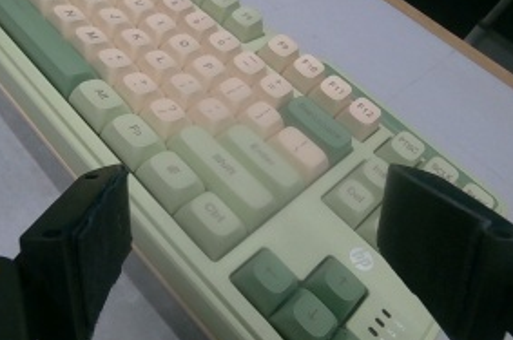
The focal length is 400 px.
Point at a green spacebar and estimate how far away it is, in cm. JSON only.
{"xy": [33, 33], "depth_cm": 17.6}
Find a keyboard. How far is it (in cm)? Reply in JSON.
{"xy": [151, 76], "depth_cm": 18.5}
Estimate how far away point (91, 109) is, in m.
0.16
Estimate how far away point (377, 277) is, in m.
0.15
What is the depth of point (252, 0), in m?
0.32
